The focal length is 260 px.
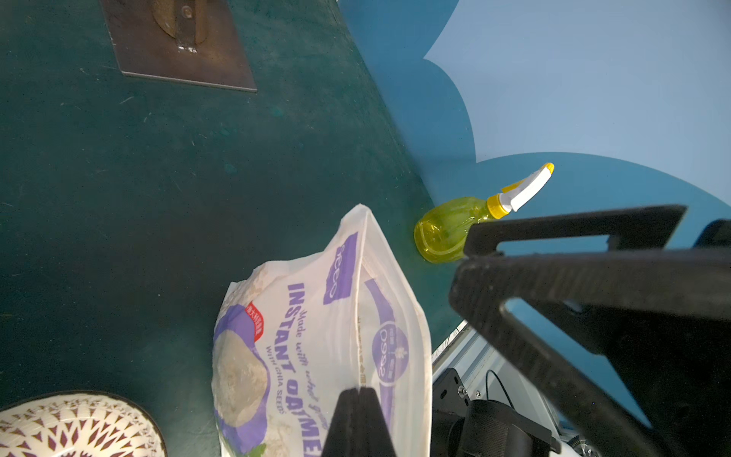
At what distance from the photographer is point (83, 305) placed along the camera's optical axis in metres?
0.203

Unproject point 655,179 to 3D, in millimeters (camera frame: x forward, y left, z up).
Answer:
(337, -389, 84)

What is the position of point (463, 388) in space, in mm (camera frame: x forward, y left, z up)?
(395, -159, -204)

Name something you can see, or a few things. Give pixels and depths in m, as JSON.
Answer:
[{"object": "yellow spray bottle", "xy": [455, 229], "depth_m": 0.395}]

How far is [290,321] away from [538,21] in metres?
0.490

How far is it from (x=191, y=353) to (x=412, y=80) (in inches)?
20.93

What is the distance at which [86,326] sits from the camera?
20.1 cm

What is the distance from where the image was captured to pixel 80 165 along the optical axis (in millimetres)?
225

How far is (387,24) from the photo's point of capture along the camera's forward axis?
479 millimetres

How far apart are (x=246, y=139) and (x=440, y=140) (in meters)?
0.355

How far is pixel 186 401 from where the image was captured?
221mm

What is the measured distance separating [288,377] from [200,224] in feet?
0.671

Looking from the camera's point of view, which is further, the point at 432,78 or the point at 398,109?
the point at 398,109

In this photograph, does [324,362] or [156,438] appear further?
[156,438]

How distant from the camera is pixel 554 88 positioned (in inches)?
14.59

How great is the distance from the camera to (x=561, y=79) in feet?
1.190

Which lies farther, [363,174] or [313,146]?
[363,174]

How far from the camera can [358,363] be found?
0.101 meters
